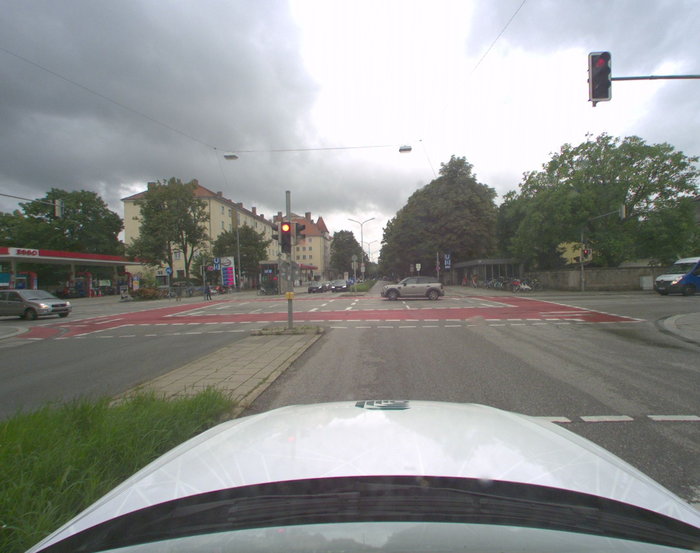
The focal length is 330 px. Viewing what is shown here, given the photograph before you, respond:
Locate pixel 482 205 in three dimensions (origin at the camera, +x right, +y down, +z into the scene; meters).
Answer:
(19.57, -10.21, 46.57)

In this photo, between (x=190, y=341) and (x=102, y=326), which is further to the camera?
(x=102, y=326)

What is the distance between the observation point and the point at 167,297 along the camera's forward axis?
3338 cm

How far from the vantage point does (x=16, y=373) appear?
22.2 feet

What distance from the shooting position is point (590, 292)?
23571mm

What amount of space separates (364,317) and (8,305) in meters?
18.2

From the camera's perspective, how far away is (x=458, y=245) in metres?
44.8

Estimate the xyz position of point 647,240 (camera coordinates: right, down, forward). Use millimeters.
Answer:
(24793, -2977, 25323)

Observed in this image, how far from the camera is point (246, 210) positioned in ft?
266

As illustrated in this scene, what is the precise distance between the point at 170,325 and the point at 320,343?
8211 mm

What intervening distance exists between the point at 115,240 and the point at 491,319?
7798 cm

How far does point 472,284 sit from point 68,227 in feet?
219

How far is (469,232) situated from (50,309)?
136ft

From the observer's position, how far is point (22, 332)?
492 inches

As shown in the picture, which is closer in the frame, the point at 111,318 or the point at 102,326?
the point at 102,326

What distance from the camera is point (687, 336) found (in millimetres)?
7136

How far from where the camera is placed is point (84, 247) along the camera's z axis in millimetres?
60692

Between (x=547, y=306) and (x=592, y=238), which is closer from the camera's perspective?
(x=547, y=306)

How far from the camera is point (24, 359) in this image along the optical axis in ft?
26.6

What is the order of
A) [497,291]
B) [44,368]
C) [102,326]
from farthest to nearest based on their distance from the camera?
[497,291] → [102,326] → [44,368]

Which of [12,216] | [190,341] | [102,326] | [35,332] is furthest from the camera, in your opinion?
[12,216]

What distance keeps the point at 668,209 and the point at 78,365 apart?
34392 millimetres

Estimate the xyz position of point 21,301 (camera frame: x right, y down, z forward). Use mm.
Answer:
(-16145, 1251, 17854)
